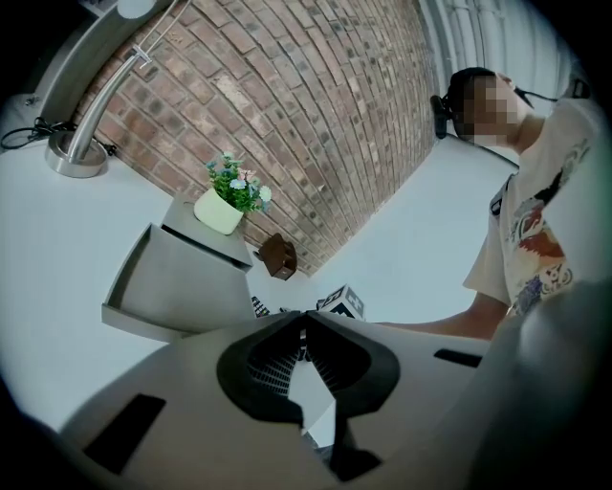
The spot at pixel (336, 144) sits 0.53 meters from the camera.
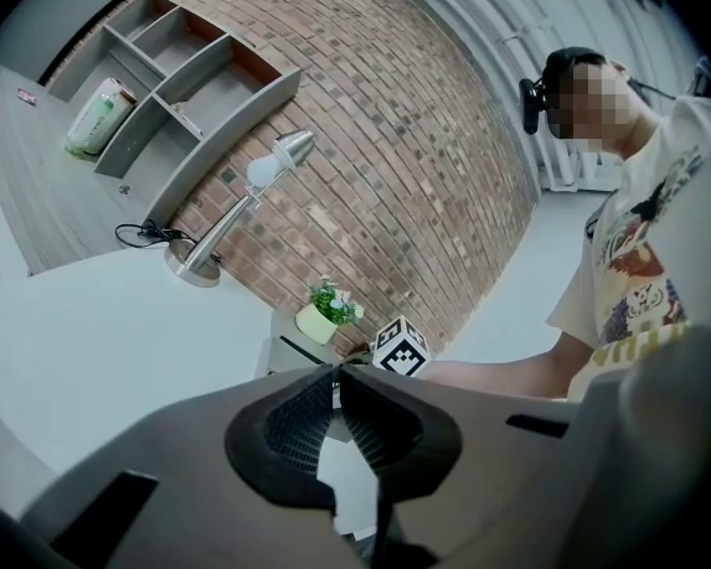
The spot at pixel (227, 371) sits 0.25 meters from the camera.
